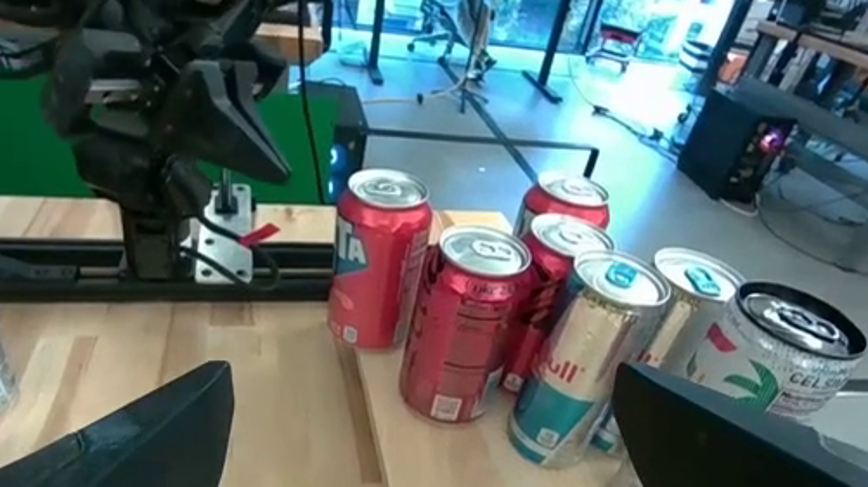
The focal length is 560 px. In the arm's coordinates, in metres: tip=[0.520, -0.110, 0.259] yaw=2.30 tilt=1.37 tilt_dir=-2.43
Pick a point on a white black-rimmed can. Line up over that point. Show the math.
White black-rimmed can: at (782, 345)
Going straight down, the gripper lands: below the picture
Offset right in the picture ≈ 0.165 m
Offset up in the picture ≈ 0.106 m
Picture right, in the arm's axes = (cos(yaw), sin(yaw)) = (cos(2.30), sin(2.30)) = (-0.666, 0.746)
Picture up, in the arm's axes = (-sin(yaw), cos(yaw)) = (-0.746, -0.666)
Move = offset right × picture right + offset up × picture up = 0.165 × (-0.666, 0.746) + 0.106 × (-0.746, -0.666) = (-0.189, 0.052) m
Target = tip + move = (0.520, -0.110) + (-0.189, 0.052) = (0.331, -0.058) m
Length of the move = √((-0.189)² + 0.052²) = 0.196 m
Lined up to begin with (within 0.02 m)? 0.196 ≥ 0.02, so no
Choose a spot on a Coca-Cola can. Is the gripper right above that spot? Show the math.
Coca-Cola can: at (479, 259)
Going straight down, the gripper lands: below the picture
Offset right in the picture ≈ 0.051 m
Offset up in the picture ≈ 0.196 m
Picture right, in the arm's axes = (cos(yaw), sin(yaw)) = (cos(2.30), sin(2.30)) = (-0.666, 0.746)
Picture up, in the arm's axes = (-sin(yaw), cos(yaw)) = (-0.746, -0.666)
Move = offset right × picture right + offset up × picture up = 0.051 × (-0.666, 0.746) + 0.196 × (-0.746, -0.666) = (-0.180, -0.092) m
Target = tip + move = (0.520, -0.110) + (-0.180, -0.092) = (0.340, -0.202) m
Length of the move = √((-0.180)² + (-0.092)²) = 0.202 m
Lined up (within 0.02 m)? 0.202 ≥ 0.02, so no
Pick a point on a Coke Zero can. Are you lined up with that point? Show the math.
Coke Zero can: at (567, 194)
Going straight down, the gripper lands: below the picture
Offset right in the picture ≈ 0.128 m
Offset up in the picture ≈ 0.298 m
Picture right, in the arm's axes = (cos(yaw), sin(yaw)) = (cos(2.30), sin(2.30)) = (-0.666, 0.746)
Picture up, in the arm's axes = (-sin(yaw), cos(yaw)) = (-0.746, -0.666)
Move = offset right × picture right + offset up × picture up = 0.128 × (-0.666, 0.746) + 0.298 × (-0.746, -0.666) = (-0.308, -0.103) m
Target = tip + move = (0.520, -0.110) + (-0.308, -0.103) = (0.212, -0.213) m
Length of the move = √((-0.308)² + (-0.103)²) = 0.325 m
Lined up (within 0.02 m)? 0.325 ≥ 0.02, so no
